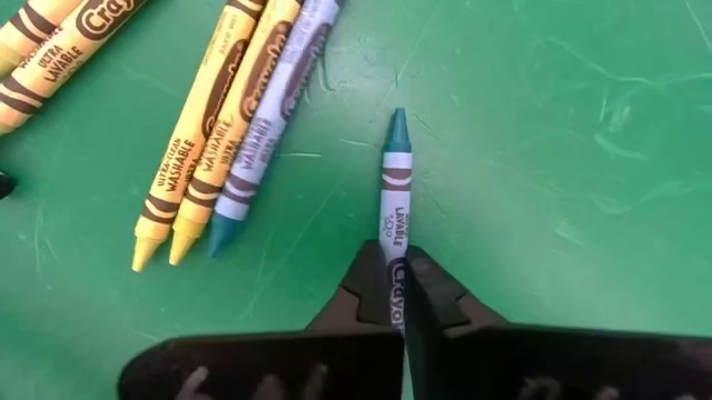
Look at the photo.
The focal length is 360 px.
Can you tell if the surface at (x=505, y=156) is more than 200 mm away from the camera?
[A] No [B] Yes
[A] No
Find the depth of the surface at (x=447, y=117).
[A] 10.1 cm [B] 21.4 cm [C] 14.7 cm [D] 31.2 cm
[A] 10.1 cm
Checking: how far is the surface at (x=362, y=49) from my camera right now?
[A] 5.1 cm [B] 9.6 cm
[B] 9.6 cm
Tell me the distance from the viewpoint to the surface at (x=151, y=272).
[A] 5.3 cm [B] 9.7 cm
[B] 9.7 cm
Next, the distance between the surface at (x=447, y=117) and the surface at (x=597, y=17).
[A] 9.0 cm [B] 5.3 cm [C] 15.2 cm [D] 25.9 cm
[B] 5.3 cm
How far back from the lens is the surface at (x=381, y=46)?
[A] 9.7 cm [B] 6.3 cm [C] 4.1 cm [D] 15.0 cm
[A] 9.7 cm
